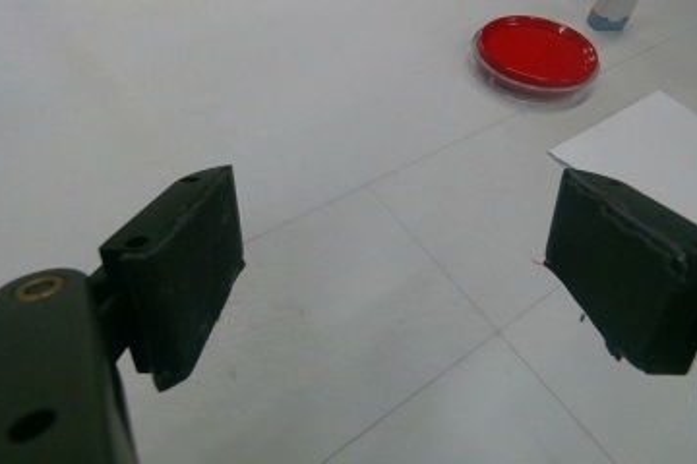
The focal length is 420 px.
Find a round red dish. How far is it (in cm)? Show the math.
Position in the image: (531, 49)
Endpoints: (478, 44), (597, 59)
Apparent size = sqrt((597 - 478)**2 + (59 - 44)**2) = 120 px
True size ~ 7.6 cm
Distance = focal length * true size / apparent size = 420 * 7.6 / 120 = 26.6 cm
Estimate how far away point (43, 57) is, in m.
0.253
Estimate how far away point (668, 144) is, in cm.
24.0
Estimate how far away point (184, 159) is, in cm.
21.2
